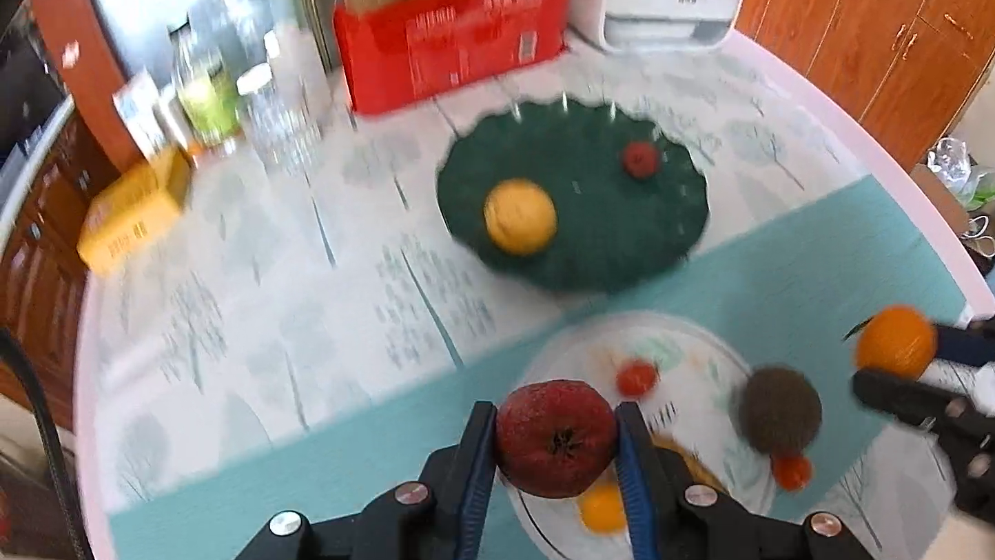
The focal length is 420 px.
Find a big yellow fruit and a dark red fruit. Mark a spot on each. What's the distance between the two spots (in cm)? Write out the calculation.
Big yellow fruit: pixel (518, 212), depth ≈ 30.0 cm
Dark red fruit: pixel (641, 156), depth ≈ 36.9 cm
Gap across the image ≈ 12.9 cm
Depth gap = 36.9 − 30.0 = 6.9 cm
Straight-line distance = √(gap across the image² + depth gap²) = √(12.9² + 6.9²) = 14.6 cm
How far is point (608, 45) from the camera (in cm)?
50.4
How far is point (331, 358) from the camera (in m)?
0.292
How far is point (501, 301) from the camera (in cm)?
32.3
